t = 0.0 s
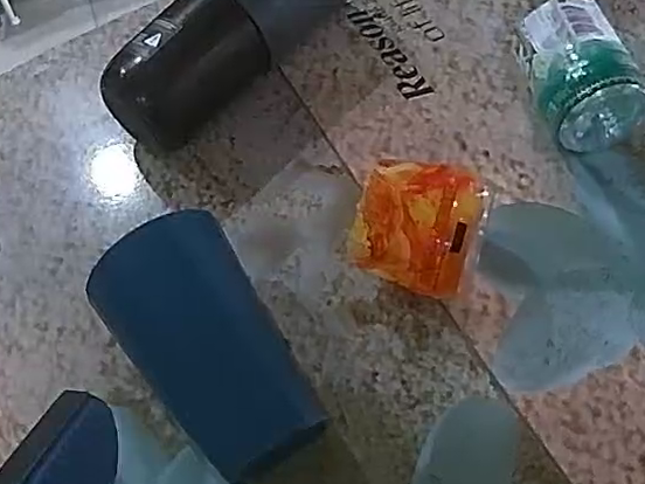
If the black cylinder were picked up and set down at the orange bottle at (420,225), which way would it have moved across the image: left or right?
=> right
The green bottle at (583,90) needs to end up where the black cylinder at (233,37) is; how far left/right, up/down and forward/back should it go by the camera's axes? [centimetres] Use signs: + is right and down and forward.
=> -19.2, -3.1, +0.7
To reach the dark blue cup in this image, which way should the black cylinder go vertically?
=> down
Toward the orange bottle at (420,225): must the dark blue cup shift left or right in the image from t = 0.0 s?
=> right
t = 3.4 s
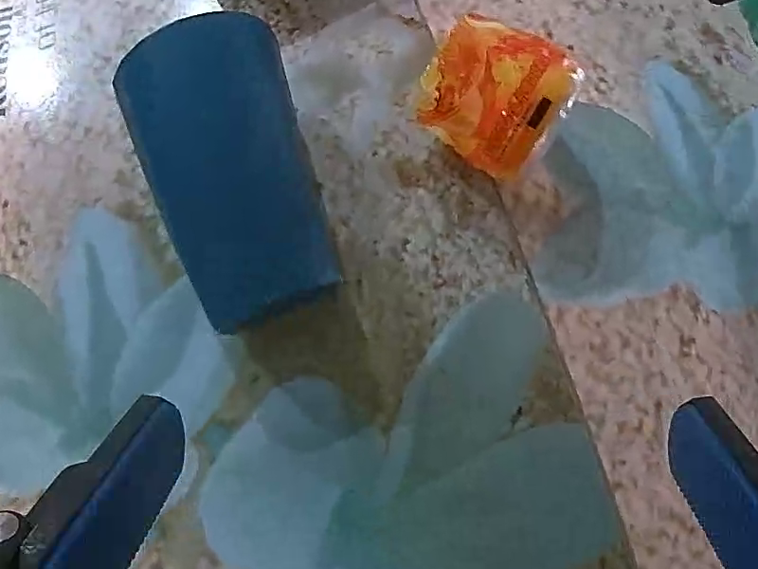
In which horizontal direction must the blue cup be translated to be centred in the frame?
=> right
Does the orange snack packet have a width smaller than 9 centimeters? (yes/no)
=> Yes
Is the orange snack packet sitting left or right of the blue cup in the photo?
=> right
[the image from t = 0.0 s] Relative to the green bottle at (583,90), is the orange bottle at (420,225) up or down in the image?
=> down
